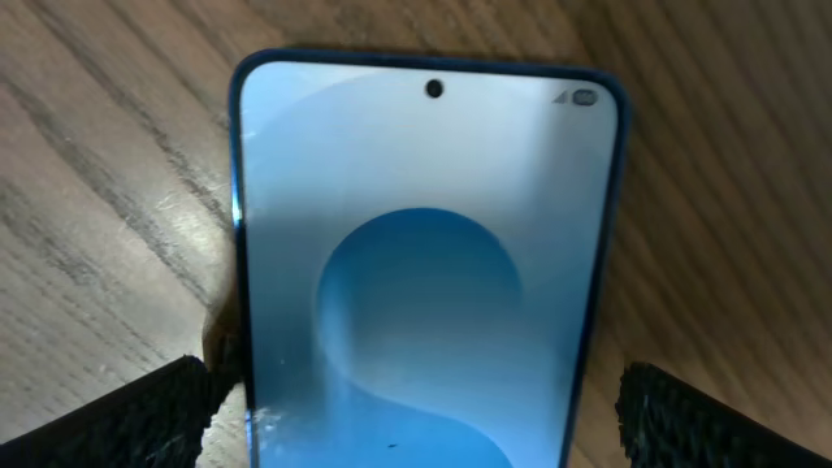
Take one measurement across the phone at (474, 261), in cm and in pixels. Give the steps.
Real size ~ 7.9 cm
Edges: (239, 257), (603, 264)
Apparent size = sqrt((603 - 239)**2 + (264 - 257)**2) = 364 px
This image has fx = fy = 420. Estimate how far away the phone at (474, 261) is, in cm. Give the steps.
Distance from the camera = focal length * real size / apparent size = 420 * 7.9 / 364 = 9.1 cm
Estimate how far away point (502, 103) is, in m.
0.081
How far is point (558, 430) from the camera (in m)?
0.103
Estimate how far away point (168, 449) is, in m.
0.082
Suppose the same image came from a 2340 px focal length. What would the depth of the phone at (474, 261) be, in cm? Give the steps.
Distance from the camera = focal length * real size / apparent size = 2340 * 7.9 / 364 = 50.8 cm
